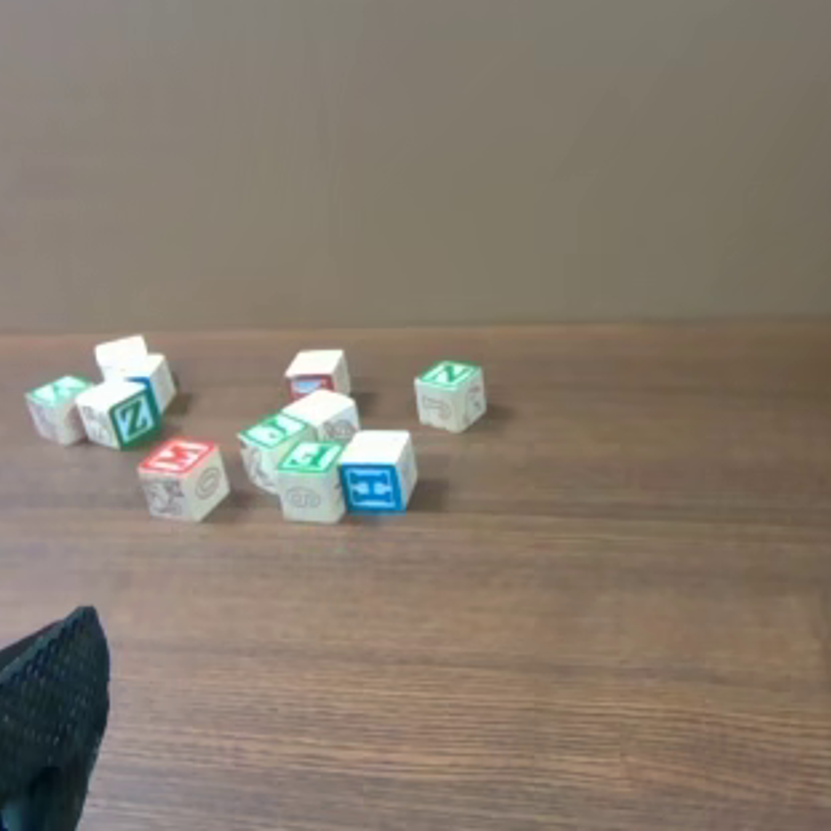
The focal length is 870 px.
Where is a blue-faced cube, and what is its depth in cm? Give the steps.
Location: (378, 466)
Edge pixels: (378, 431), (378, 511)
Apparent size = 511 − 431 = 80 px
True size ≈ 4.0 cm
Distance from the camera = focal length × true size / apparent size = 870 × 4.0 / 80 = 43.5 cm
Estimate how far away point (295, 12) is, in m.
0.560
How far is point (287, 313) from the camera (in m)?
0.665
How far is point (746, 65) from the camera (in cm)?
54.4
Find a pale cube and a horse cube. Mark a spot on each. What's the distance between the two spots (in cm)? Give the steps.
Pale cube: pixel (281, 431), depth ≈ 46.3 cm
Horse cube: pixel (455, 380), depth ≈ 50.2 cm
Offset across the image ≈ 9.3 cm
Depth offset = 50.2 − 46.3 = 3.9 cm
Straight-line distance = √(offset across the image² + depth offset²) = √(9.3² + 3.9²) = 10.1 cm
